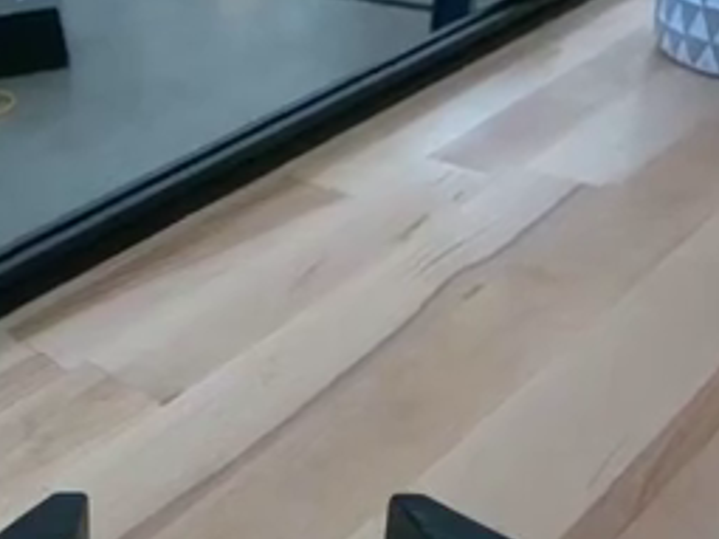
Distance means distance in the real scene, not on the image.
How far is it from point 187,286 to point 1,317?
79mm

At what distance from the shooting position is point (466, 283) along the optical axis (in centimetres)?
38.1

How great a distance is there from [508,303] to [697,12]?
10.29 inches

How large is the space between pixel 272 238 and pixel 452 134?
13.4 centimetres

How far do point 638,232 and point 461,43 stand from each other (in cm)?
21.6

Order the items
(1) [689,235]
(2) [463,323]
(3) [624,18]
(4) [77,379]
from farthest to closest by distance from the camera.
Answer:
(3) [624,18] > (1) [689,235] > (2) [463,323] > (4) [77,379]

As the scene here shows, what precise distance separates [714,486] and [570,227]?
15.6 centimetres

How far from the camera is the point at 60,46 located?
10.268 ft

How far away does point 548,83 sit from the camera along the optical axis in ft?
1.828

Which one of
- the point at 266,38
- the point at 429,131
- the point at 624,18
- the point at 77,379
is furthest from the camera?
the point at 266,38

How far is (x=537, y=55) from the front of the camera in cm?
59.6

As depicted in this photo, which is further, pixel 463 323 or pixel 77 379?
pixel 463 323

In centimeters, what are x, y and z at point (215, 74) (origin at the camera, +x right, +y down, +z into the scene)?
(-47.3, -62.7, 300.5)

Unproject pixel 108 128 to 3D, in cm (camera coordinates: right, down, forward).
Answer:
(-74.4, -42.2, 267.9)

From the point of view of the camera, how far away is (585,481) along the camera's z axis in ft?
0.942

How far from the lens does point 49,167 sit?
97.00 inches

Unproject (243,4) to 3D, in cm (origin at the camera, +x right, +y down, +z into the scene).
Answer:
(-46.0, -101.6, 362.7)

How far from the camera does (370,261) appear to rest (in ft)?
1.302

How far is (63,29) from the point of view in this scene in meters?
3.393

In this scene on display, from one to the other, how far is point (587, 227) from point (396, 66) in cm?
17.9

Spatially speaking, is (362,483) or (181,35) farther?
(181,35)

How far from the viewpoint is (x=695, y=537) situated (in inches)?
10.60

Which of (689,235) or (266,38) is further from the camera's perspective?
(266,38)
